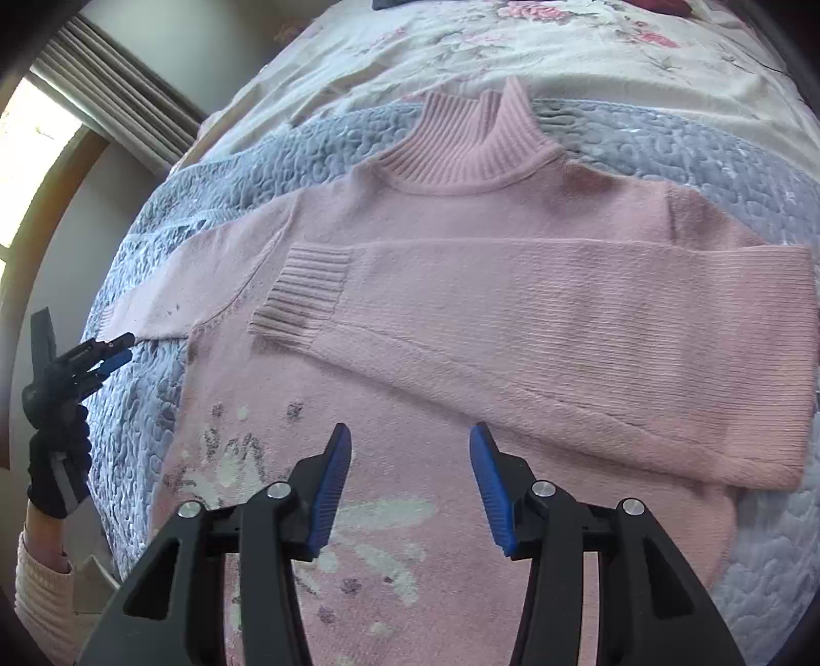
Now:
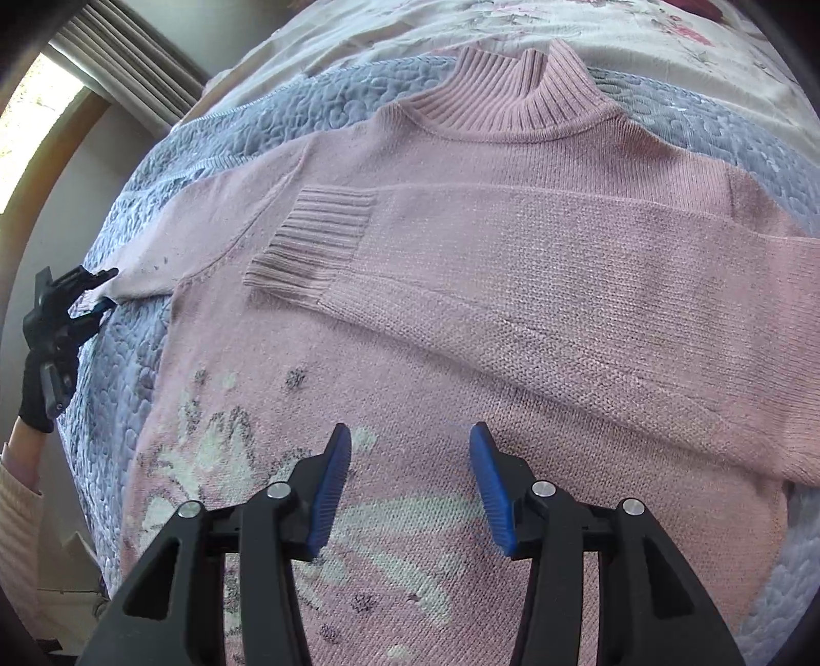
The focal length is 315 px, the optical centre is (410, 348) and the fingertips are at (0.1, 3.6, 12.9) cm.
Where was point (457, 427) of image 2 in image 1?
[415, 445]
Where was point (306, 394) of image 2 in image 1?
[302, 422]
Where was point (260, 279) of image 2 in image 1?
[262, 328]
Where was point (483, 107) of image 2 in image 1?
[443, 158]
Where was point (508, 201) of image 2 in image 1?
[458, 253]
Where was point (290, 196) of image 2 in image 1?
[283, 252]
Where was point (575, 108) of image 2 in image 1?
[520, 155]
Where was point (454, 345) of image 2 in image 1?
[410, 381]
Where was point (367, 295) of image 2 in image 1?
[346, 343]
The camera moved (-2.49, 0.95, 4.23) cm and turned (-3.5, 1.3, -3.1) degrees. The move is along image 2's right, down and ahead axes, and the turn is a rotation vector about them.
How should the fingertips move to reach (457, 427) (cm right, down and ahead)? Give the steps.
In image 1: (415, 445)
Lens distortion: small
Corrected for the turn = (415, 445) rotated by (3.5, -1.3, 3.1) degrees = (403, 424)
Parallax in x = 403 − 457 = -54 px
Pixels from centre = 403 − 410 = -7 px
Depth = (focal length × move right − pixels from centre × move ahead) / parallax = (315 × (-2.49) − (-7) × 4.23) / (-54) = (-784.35 − (-29.61)) / (-54) = -754.74 / (-54) = 14.0 cm
Right of the camera = (x − centre x) × depth / focal length = (457 − 410) × 14.0 / 315 = 2.1 cm
Down from the camera = (y − centre y) × depth / focal length = (427 − 348) × 14.0 / 315 = 3.5 cm
From the fingertips = (right, down, depth) − fingertips = (2.1, 3.5, 14.0) − (0.1, 3.6, 12.9) = (2.0, -0.1, 1.1) cm
Would closing now pinch that exact spot? maybe
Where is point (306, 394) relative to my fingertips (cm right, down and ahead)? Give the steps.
In image 1: (302, 422)
Lens distortion: too large to triangulate
Depth by eye ≈ 16.3 cm
Right of the camera ≈ -5.6 cm
Down from the camera ≈ 2.5 cm
From the fingertips = (right, down, depth) − fingertips = (-5.6, 2.5, 16.3) − (0.1, 3.6, 12.9) = (-5.7, -1.1, 3.4) cm
Would closing now pinch that exact spot? no
